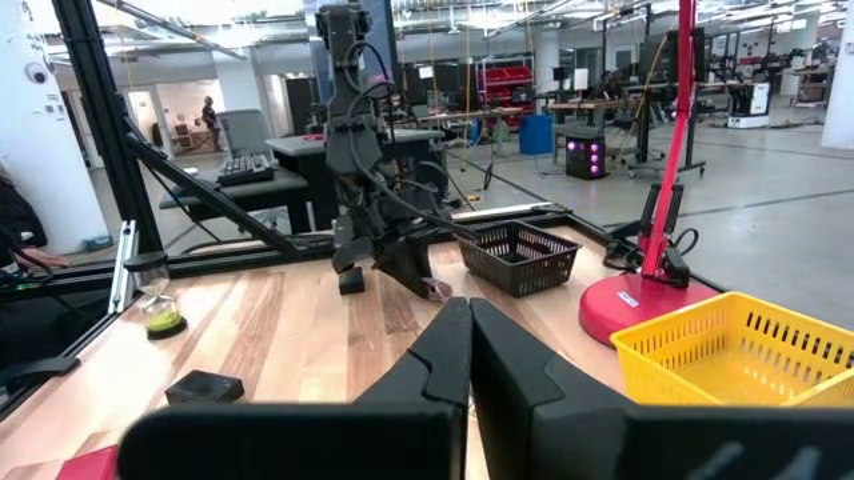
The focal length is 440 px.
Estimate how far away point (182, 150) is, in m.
3.895
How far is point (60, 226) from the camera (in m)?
3.237
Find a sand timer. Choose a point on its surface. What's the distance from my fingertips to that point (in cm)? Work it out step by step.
Where the fingertips would meet: at (471, 318), depth ≈ 10.9 cm
Sand timer: at (147, 266), depth ≈ 50.4 cm
Ahead = object depth − fingertip depth = 50.4 − 10.9 = 39.5 cm
Right of the fingertips ≈ -34.0 cm
Down from the fingertips ≈ 0.6 cm
Straight-line distance = √(ahead² + right² + down²) = √(39.5² + (-34.0)² + 0.6²) = 52.1 cm
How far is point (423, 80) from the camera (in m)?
4.132
